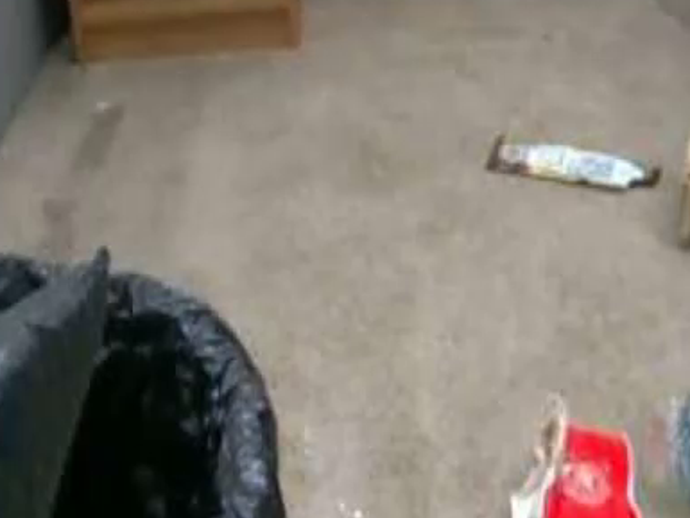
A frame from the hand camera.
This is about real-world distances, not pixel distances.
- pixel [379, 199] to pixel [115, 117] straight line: 0.48 m
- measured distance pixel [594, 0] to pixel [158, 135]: 0.87 m
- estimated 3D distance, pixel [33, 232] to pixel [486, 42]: 0.81 m
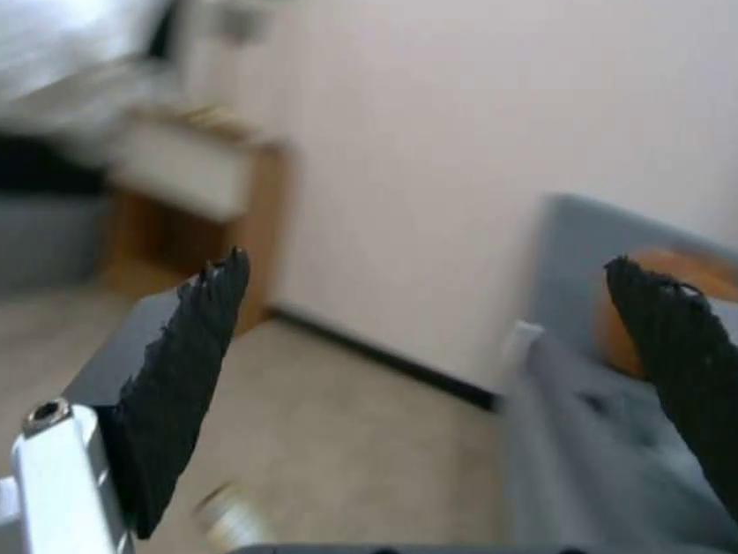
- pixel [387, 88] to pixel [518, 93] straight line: 0.42 m
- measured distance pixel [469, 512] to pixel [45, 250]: 1.15 m
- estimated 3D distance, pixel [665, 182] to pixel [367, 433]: 1.04 m
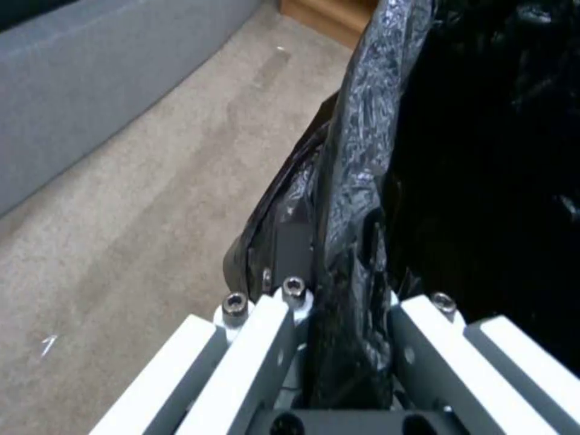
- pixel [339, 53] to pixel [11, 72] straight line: 0.86 m
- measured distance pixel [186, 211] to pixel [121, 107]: 0.20 m
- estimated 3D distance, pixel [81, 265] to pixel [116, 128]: 0.22 m
